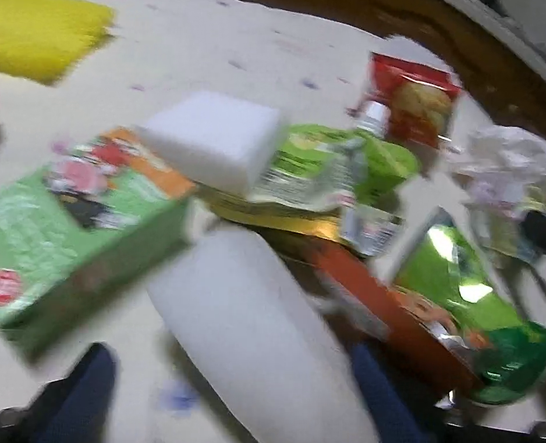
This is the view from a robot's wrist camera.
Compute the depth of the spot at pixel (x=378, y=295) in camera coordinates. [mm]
~114 mm

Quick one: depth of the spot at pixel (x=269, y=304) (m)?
~0.099 m

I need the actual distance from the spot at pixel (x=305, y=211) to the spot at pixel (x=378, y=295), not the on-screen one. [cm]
~4.3 cm

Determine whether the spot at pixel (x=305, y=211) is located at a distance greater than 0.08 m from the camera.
Yes

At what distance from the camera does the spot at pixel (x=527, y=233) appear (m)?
~0.185 m

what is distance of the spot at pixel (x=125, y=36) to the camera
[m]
~0.239 m

